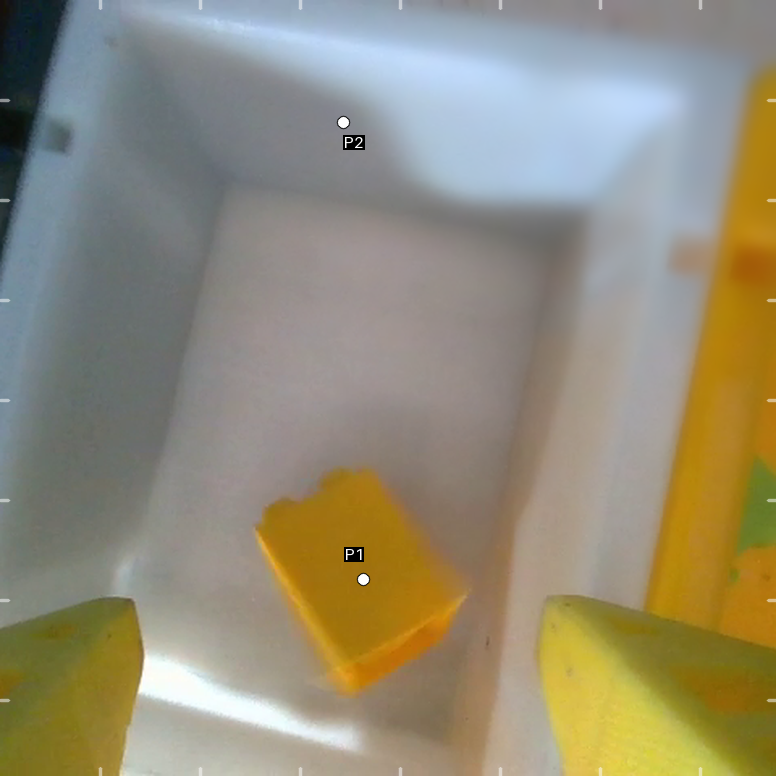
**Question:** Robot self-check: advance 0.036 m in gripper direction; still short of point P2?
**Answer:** Yes

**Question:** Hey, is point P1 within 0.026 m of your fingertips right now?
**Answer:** No

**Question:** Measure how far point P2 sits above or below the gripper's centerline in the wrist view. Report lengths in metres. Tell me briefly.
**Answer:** Estimate: 0.065 m up.

